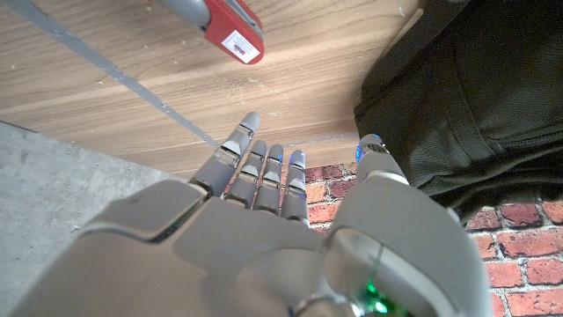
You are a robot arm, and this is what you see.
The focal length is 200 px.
Relative to the camera, the surface at (x=516, y=208) sits at a depth of 57cm.
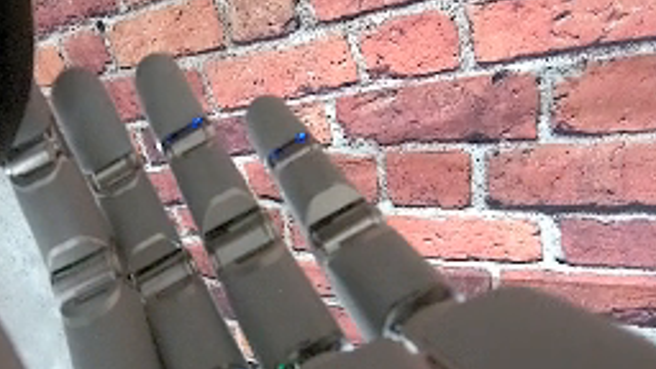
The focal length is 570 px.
Relative to the camera, the surface at (x=513, y=272) sits at a depth of 68cm.
